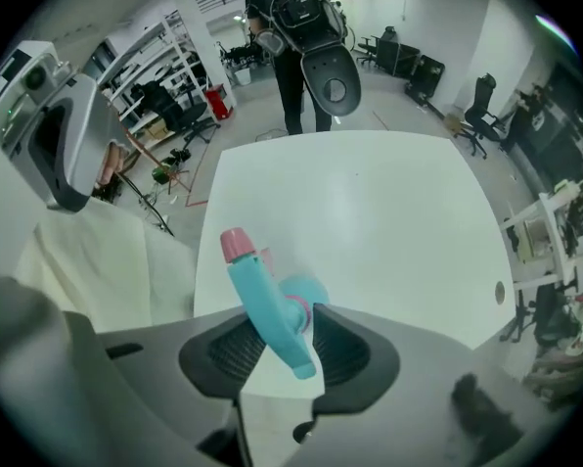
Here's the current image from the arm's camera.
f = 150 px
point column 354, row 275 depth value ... 0.3 m
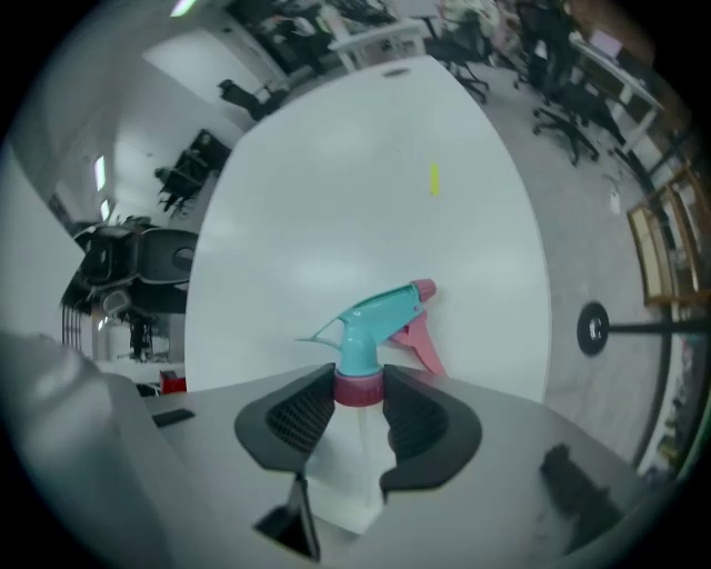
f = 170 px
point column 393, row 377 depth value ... 0.1 m
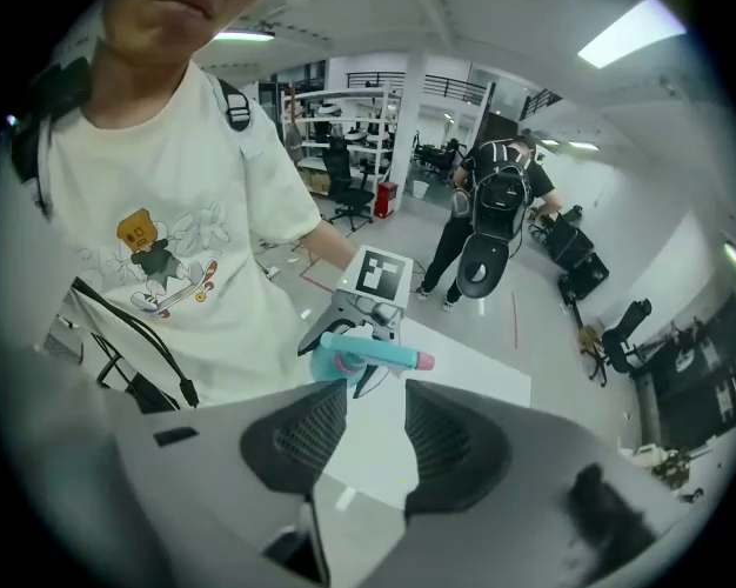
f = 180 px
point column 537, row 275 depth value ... 2.4 m
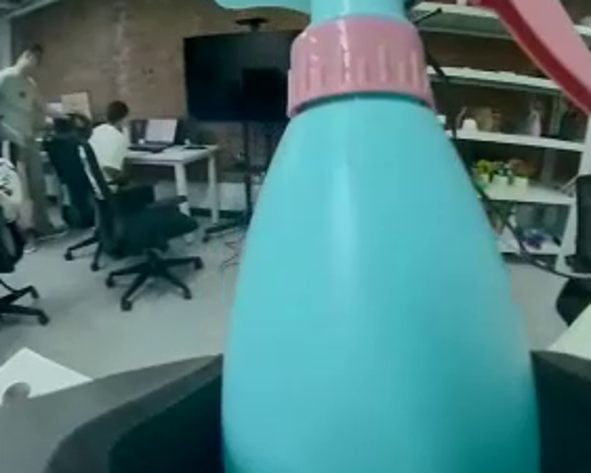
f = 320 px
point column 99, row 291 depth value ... 2.3 m
